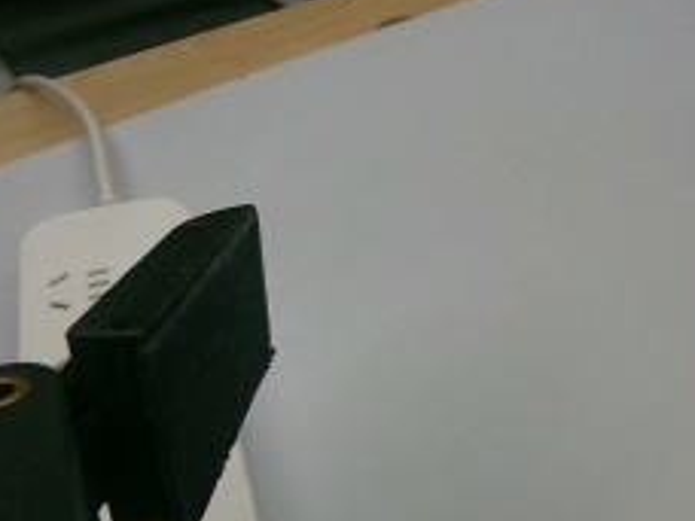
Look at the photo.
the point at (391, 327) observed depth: 30 centimeters
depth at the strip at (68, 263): 28 centimeters
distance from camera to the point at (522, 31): 48 centimeters
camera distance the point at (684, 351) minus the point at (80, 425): 20 centimeters
